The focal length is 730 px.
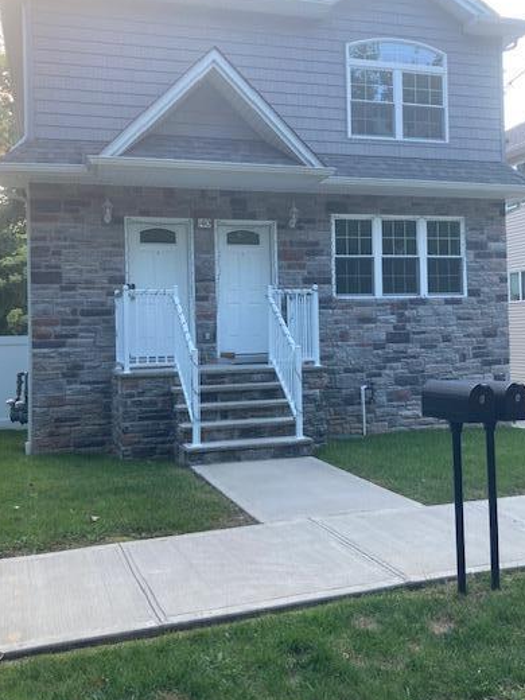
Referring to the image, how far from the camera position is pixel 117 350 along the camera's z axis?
9942mm

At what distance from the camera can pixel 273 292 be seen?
10.2m

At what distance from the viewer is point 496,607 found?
14.0 feet

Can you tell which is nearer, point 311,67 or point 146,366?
point 146,366

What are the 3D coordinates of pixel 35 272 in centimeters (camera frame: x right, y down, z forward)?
(-310, -106, 992)

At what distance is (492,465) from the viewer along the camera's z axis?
180 inches

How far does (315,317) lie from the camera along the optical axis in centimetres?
1004

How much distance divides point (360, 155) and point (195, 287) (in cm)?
350

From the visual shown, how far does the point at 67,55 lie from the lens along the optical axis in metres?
10.2

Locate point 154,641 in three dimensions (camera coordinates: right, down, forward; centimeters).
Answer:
(-57, 152, 387)

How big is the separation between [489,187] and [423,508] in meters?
6.81

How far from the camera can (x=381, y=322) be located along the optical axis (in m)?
11.6

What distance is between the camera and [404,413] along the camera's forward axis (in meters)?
11.7

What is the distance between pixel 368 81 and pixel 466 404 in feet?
29.2

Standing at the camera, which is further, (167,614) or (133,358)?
(133,358)

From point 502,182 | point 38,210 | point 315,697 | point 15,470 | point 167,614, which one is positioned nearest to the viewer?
point 315,697

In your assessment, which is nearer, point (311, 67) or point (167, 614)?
point (167, 614)

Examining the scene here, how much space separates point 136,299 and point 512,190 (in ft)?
20.8

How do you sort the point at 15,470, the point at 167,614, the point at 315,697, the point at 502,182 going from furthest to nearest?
the point at 502,182, the point at 15,470, the point at 167,614, the point at 315,697

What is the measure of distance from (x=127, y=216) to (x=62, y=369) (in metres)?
2.33

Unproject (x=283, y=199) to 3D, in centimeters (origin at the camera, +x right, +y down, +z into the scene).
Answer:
(32, -228, 1107)

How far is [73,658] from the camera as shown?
12.0ft

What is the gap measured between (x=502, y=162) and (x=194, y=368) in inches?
282
